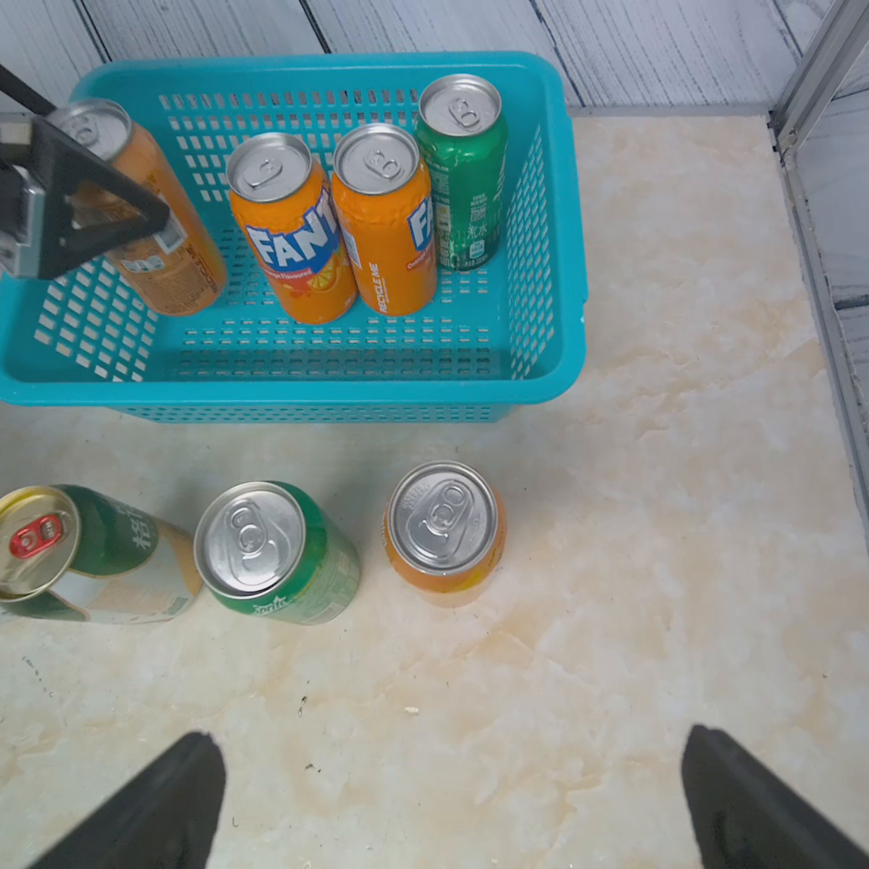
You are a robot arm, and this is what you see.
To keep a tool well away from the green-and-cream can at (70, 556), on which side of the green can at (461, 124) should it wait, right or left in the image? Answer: Right
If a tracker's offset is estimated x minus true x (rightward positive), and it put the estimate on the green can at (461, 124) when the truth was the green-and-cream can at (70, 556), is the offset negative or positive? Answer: Positive
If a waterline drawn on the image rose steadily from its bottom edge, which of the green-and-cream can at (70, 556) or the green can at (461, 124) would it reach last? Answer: The green can
